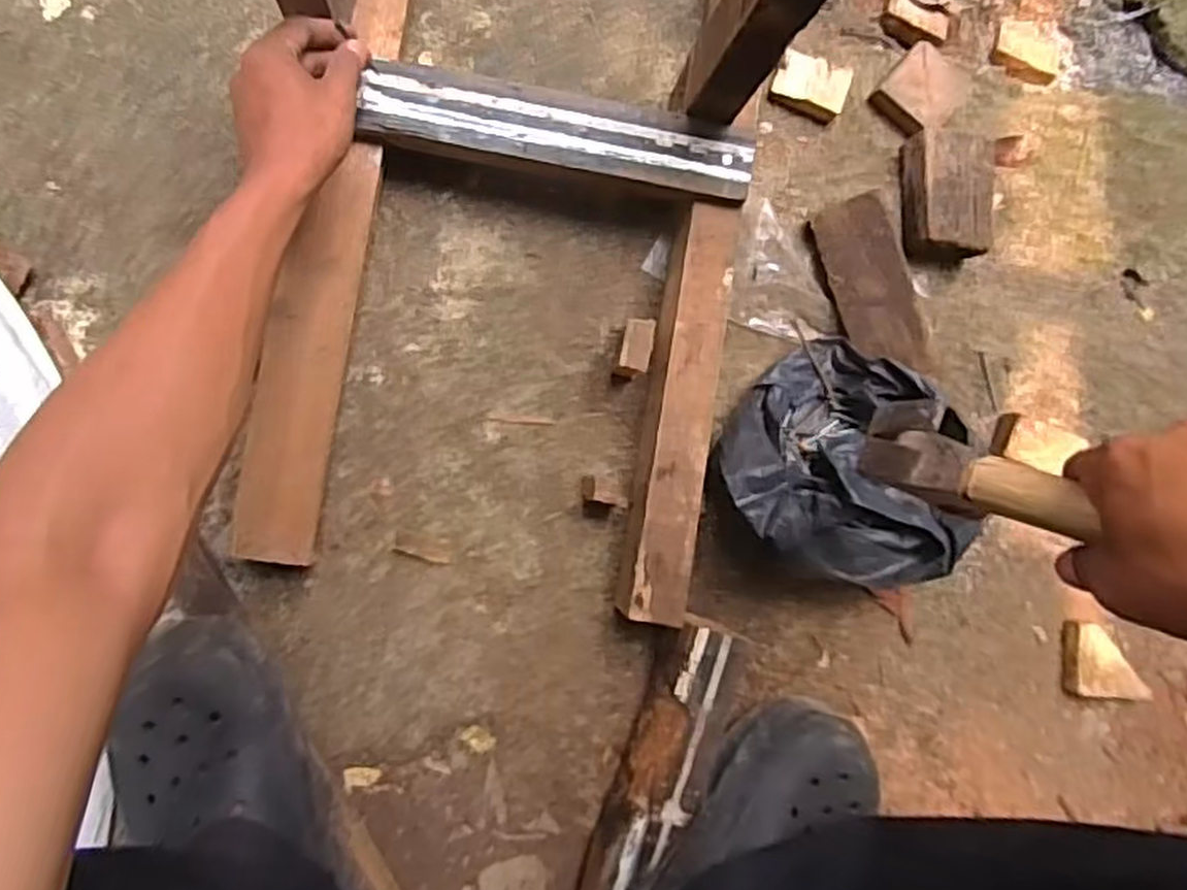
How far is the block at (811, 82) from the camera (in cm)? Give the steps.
Edges: (774, 74), (846, 102)
True size ≈ 6.4 cm
Size in pixels = √((846 - 774)² + (102 - 74)²) = 77 px
Focal length ≈ 800 px
Distance = focal length × true size / size in pixels = 800 × 6.4 / 77 = 66.5 cm
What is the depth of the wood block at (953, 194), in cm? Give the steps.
Edges: (948, 130), (949, 261)
True size ≈ 10.7 cm
Size in pixels = √((949 - 948)² + (261 - 130)²) = 131 px
Distance = focal length × true size / size in pixels = 800 × 10.7 / 131 = 65.3 cm
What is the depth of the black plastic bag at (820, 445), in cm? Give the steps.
Edges: (715, 442), (970, 442)
True size ≈ 19.1 cm
Size in pixels = 970 - 715 = 255 px
Distance = focal length × true size / size in pixels = 800 × 19.1 / 255 = 59.9 cm
